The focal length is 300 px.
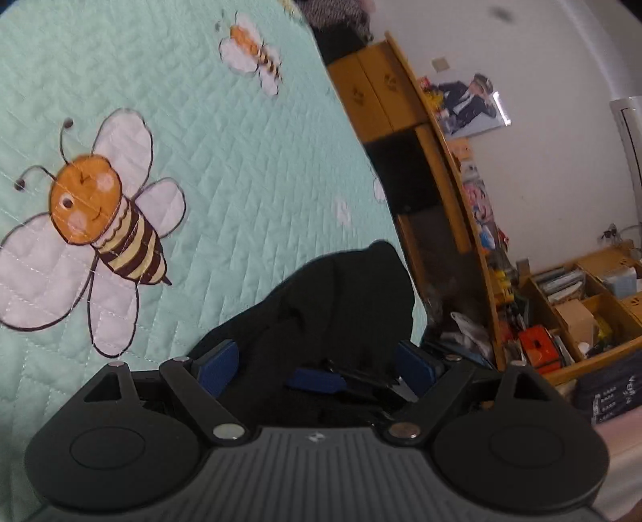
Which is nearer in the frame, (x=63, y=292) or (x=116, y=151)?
(x=63, y=292)

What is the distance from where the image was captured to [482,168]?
1313 millimetres

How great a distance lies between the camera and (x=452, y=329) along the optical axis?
117.6 cm

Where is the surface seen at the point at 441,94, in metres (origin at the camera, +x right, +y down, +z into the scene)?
(0.644, -0.924, 1.231)

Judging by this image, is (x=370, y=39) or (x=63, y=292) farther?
(x=370, y=39)

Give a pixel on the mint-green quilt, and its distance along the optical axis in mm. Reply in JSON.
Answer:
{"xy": [241, 181], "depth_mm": 230}

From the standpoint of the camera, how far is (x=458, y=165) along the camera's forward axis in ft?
4.257

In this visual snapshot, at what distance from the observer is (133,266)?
0.437ft

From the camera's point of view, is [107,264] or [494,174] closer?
[107,264]

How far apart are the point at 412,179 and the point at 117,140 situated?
48.73 inches

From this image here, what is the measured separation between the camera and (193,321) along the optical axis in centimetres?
16.0

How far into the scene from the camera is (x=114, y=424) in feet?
0.179

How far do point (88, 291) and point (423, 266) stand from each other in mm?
1368

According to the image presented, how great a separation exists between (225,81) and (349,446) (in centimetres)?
31.0

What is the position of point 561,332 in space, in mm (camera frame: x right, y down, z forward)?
(959, 227, 851)

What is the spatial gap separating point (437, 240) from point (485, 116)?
2.417 feet

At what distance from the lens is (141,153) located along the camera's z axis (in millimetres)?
148

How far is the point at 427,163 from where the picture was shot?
1028mm
